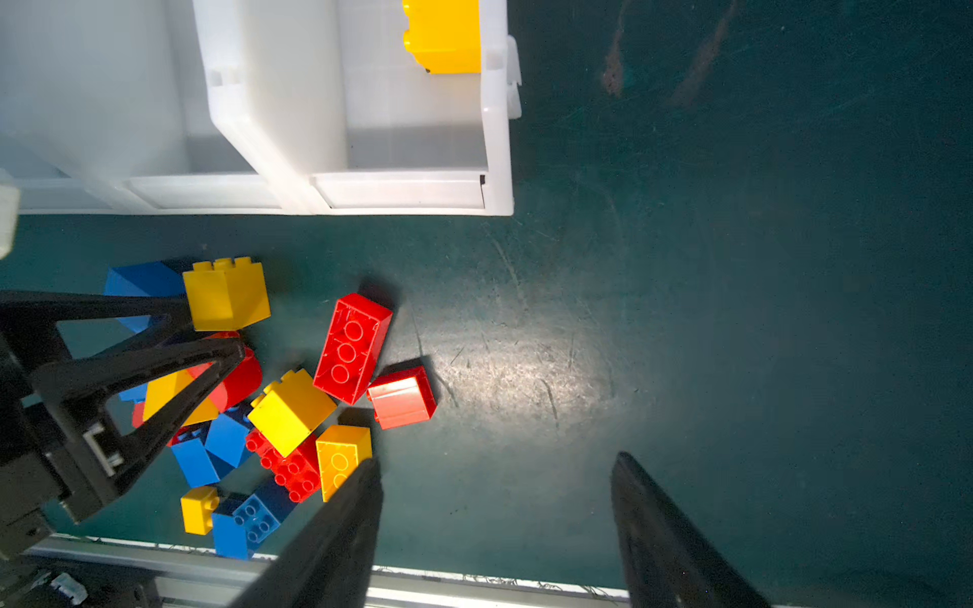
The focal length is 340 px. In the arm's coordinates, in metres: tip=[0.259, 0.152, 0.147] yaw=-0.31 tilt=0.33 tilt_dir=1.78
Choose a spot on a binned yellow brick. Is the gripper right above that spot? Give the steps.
Binned yellow brick: at (442, 36)
Spot straight below the gripper: (519, 326)
Error right in the picture ≈ -0.037 m
Error up in the picture ≈ 0.150 m
Picture right, in the arm's axes = (cos(yaw), sin(yaw)) = (cos(-0.31), sin(-0.31)) = (0.952, -0.305)
Picture up, in the arm's axes = (-sin(yaw), cos(yaw)) = (0.305, 0.952)
Move = error right × picture right + error up × picture up = -0.037 × (0.952, -0.305) + 0.150 × (0.305, 0.952) = (0.011, 0.154) m
Goal = tip + move = (0.259, 0.152) + (0.011, 0.154) = (0.270, 0.306) m
Distance to move = √(0.011² + 0.154²) = 0.154 m
Lined up (within 0.02 m)? 0.154 ≥ 0.02, so no
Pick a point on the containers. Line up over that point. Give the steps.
Containers: at (497, 133)
Spot straight below the gripper: (519, 326)
Error right in the picture ≈ -0.005 m
Error up in the picture ≈ 0.099 m
Picture right, in the arm's axes = (cos(yaw), sin(yaw)) = (cos(-0.31), sin(-0.31)) = (0.952, -0.305)
Picture up, in the arm's axes = (-sin(yaw), cos(yaw)) = (0.305, 0.952)
Move = error right × picture right + error up × picture up = -0.005 × (0.952, -0.305) + 0.099 × (0.305, 0.952) = (0.025, 0.096) m
Goal = tip + move = (0.259, 0.152) + (0.025, 0.096) = (0.284, 0.248) m
Distance to move = √(0.025² + 0.096²) = 0.099 m
Already lined up (within 0.02 m)? 0.099 ≥ 0.02, so no
